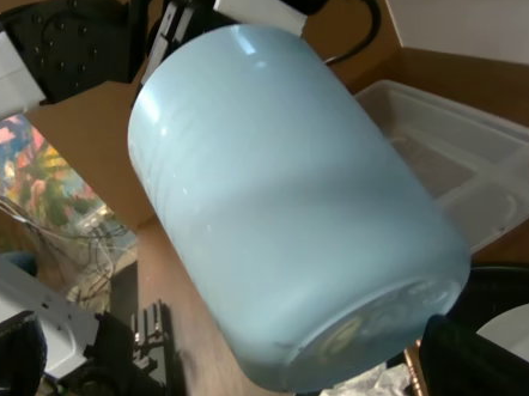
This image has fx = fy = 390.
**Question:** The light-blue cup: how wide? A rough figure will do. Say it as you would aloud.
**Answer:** Six centimetres.

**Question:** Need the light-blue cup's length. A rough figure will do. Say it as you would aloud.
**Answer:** Ten centimetres.

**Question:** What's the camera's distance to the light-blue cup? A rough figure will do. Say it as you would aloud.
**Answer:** Eight centimetres.

